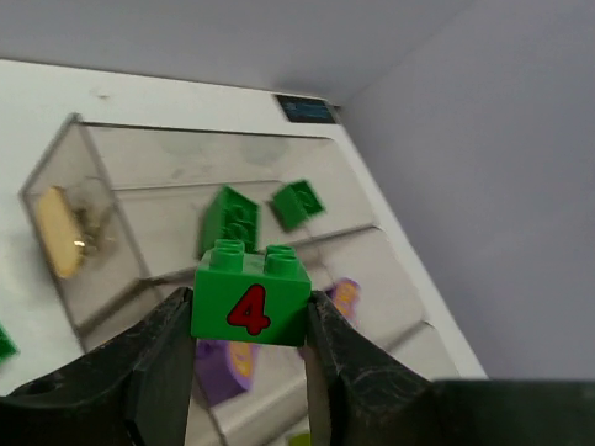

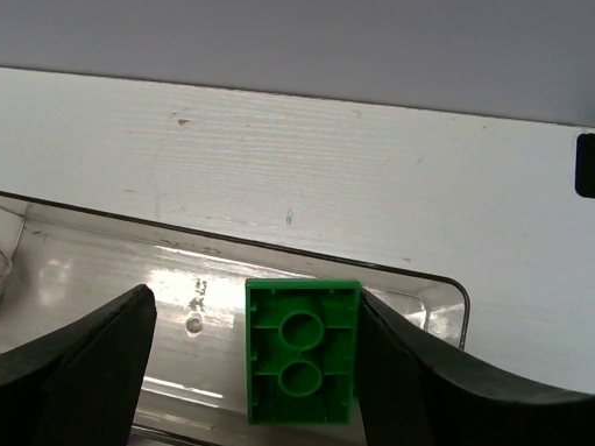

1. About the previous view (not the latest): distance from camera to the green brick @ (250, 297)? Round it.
13 cm
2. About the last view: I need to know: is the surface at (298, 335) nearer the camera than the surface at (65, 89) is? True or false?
true
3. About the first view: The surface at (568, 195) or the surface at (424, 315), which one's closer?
the surface at (424, 315)
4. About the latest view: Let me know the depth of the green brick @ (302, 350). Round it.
13 cm
